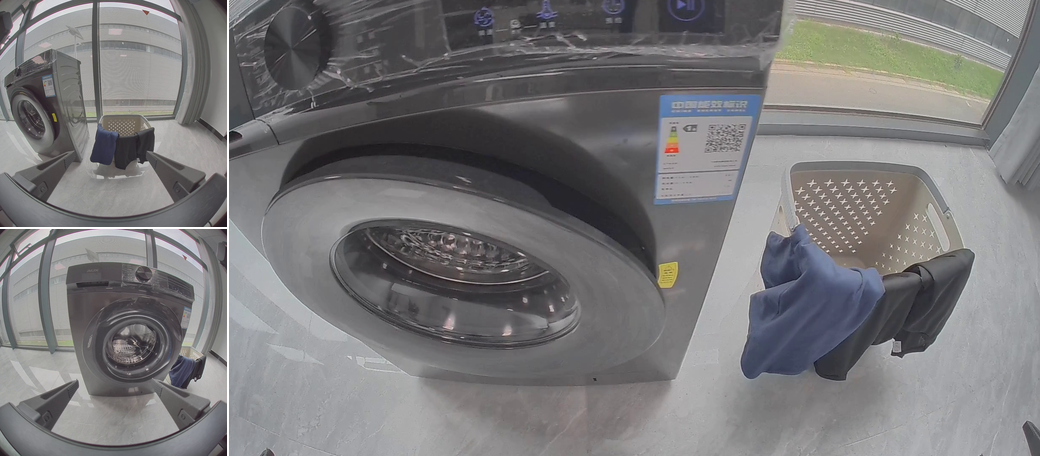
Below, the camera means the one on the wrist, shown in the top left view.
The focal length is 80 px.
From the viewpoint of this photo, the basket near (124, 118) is 70.6 cm away.
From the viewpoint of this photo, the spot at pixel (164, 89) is 115.5 cm away.
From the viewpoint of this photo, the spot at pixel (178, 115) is 113.9 cm away.
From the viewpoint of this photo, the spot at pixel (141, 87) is 112.1 cm away.
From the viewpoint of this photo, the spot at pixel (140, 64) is 97.1 cm away.
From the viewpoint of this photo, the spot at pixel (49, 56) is 22.5 cm away.
